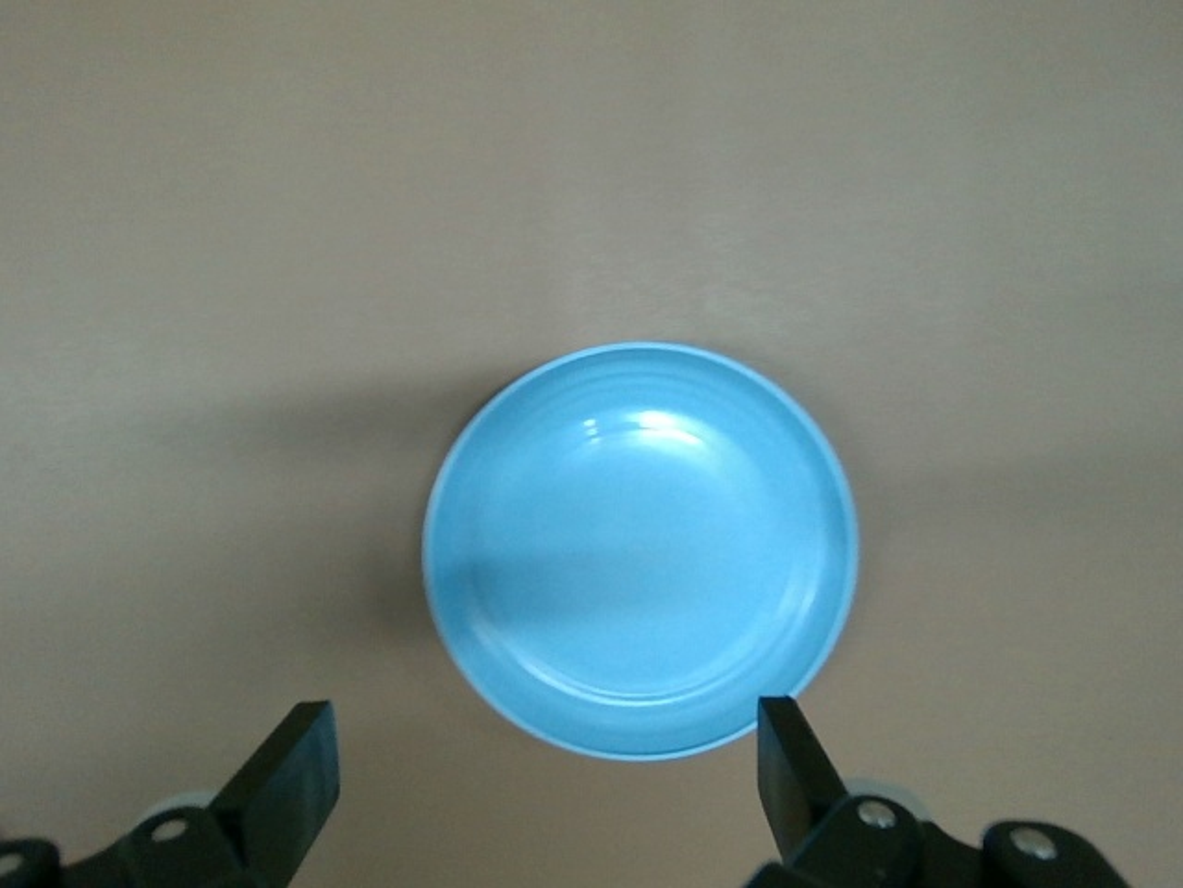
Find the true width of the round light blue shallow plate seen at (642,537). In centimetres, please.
19.6 centimetres
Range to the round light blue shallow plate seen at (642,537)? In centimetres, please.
34.5 centimetres
